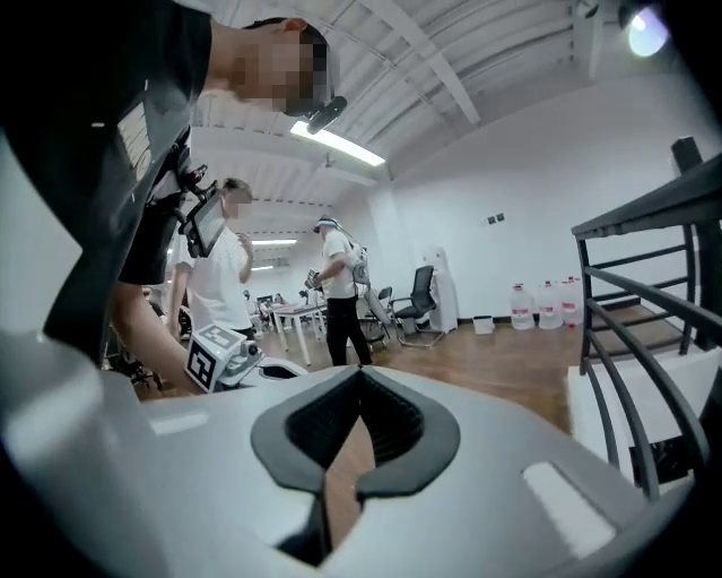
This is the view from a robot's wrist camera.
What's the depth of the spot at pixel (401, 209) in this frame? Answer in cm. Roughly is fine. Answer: It's 257 centimeters away.
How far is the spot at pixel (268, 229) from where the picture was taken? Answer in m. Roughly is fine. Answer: 3.92 meters from the camera.
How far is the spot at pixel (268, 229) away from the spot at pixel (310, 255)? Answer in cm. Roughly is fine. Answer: Estimated: 130 centimeters.
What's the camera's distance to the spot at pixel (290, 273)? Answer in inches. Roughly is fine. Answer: The camera is 178 inches from the spot at pixel (290, 273).
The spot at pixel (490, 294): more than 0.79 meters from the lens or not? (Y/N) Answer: Y.
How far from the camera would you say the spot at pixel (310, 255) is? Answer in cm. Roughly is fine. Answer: About 456 centimeters.
